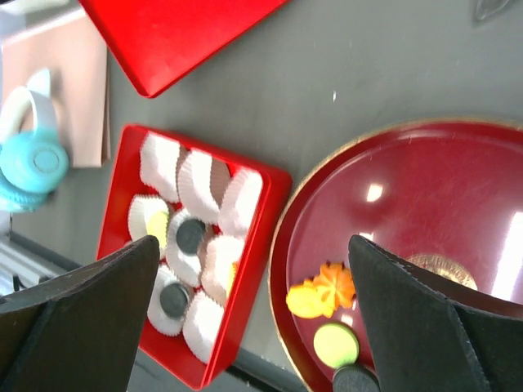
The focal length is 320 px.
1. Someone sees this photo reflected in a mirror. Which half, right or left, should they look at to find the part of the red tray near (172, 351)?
right
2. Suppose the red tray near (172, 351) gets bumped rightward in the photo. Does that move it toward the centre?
yes
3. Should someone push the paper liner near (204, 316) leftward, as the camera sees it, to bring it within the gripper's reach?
no
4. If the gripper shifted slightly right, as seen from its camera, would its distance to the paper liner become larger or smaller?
larger
